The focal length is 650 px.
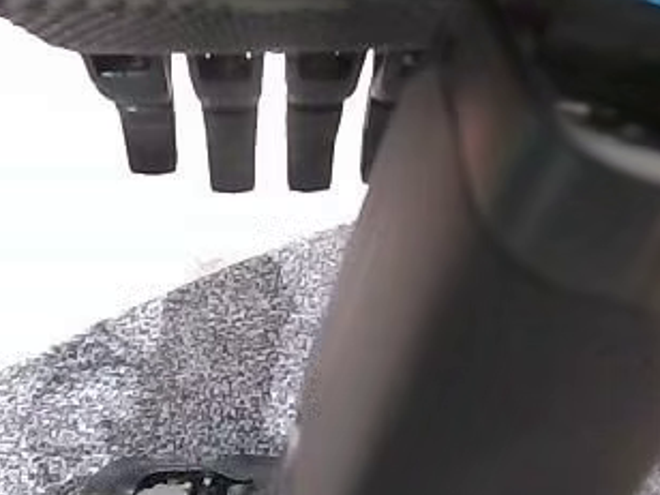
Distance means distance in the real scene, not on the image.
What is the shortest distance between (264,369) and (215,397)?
0.042 meters

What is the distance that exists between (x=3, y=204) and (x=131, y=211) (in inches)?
3.99

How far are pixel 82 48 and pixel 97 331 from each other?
16.93 inches

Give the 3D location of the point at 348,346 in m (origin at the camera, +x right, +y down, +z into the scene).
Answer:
(0.002, 0.011, 0.071)

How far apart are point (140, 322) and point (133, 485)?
11.6cm

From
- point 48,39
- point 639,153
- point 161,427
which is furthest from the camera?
point 161,427

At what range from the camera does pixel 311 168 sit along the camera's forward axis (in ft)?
0.595

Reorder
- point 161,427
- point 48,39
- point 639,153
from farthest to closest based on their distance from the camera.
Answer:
1. point 161,427
2. point 48,39
3. point 639,153

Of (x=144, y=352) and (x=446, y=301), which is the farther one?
(x=144, y=352)

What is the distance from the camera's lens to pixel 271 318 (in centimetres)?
50.5

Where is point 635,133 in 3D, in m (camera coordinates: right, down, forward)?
(0.025, -0.010, 0.056)

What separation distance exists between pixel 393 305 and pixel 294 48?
4.2cm

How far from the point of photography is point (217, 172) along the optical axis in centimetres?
17.2

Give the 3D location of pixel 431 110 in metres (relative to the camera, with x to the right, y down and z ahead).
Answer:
(0.009, -0.012, 0.059)

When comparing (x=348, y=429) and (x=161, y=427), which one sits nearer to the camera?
(x=348, y=429)

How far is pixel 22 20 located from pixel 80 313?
0.444 metres

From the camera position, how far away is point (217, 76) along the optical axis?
0.433 feet

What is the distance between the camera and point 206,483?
421 millimetres

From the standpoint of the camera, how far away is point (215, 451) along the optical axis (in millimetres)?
465

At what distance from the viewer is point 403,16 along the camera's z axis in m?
0.068

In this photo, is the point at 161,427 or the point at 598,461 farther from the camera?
the point at 161,427

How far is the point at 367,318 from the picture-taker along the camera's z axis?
0.216ft

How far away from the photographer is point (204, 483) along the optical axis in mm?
421
